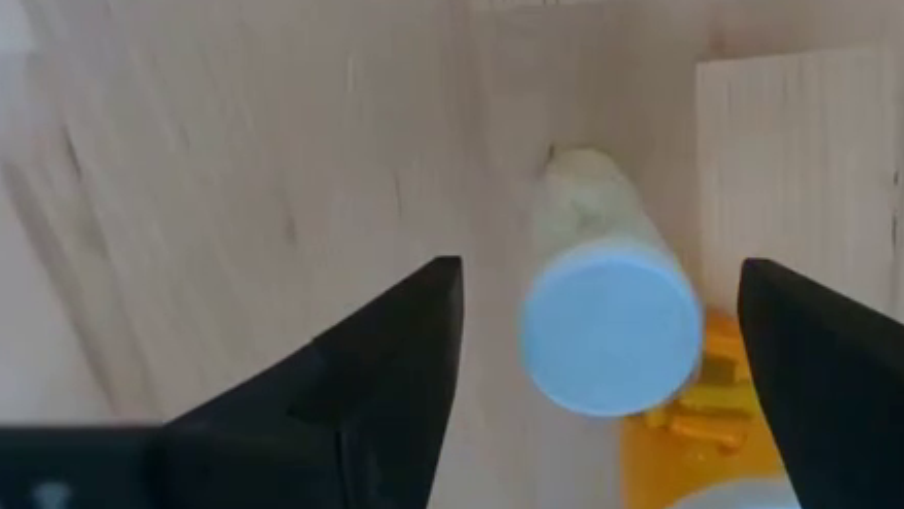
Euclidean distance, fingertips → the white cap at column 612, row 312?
around 1.8 cm

